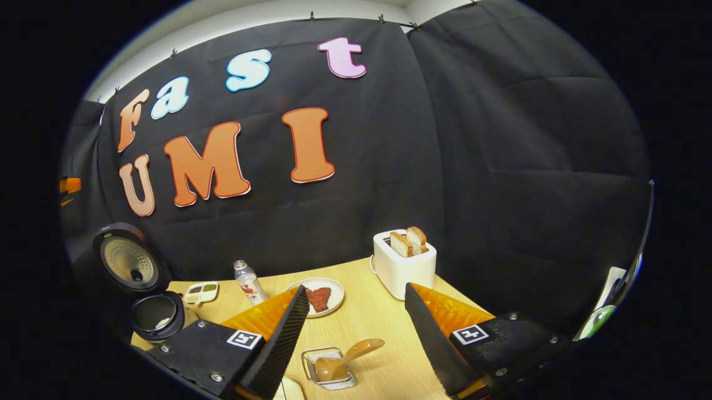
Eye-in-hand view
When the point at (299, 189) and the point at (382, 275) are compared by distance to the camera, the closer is the point at (382, 275).
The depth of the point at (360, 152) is seven hundred thirty-one millimetres.
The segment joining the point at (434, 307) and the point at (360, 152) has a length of six hundred eighty-seven millimetres.
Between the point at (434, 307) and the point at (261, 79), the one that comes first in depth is the point at (434, 307).
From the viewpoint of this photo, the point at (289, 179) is six hundred eighty-three millimetres away.
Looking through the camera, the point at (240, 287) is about six hundred nineteen millimetres away.
